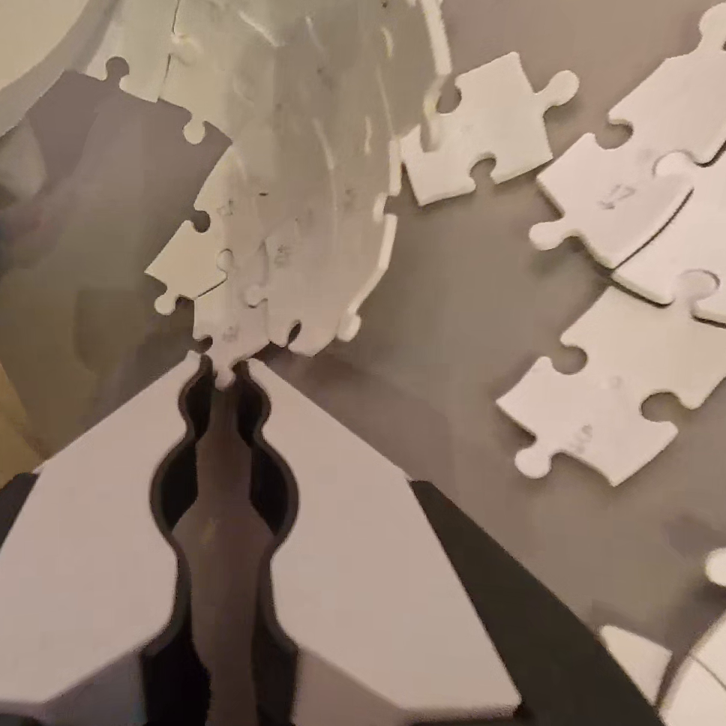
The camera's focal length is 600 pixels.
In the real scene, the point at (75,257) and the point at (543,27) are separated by 14 centimetres, point to point.
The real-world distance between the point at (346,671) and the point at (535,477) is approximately 7 centimetres.
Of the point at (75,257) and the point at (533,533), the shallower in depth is the point at (533,533).
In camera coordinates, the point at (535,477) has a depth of 12 centimetres.
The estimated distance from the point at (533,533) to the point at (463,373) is 3 centimetres.
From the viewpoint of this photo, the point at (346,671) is 7 centimetres away.
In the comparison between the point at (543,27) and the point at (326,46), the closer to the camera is the point at (326,46).
